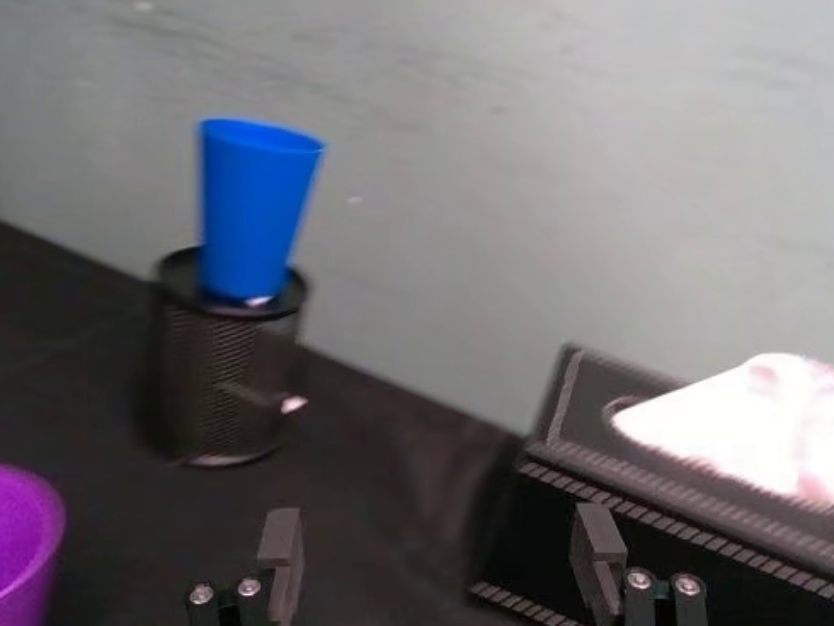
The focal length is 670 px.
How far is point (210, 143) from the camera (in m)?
0.313
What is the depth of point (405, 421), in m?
0.450
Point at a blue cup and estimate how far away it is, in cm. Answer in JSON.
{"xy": [259, 167], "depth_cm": 31.1}
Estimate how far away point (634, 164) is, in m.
0.628
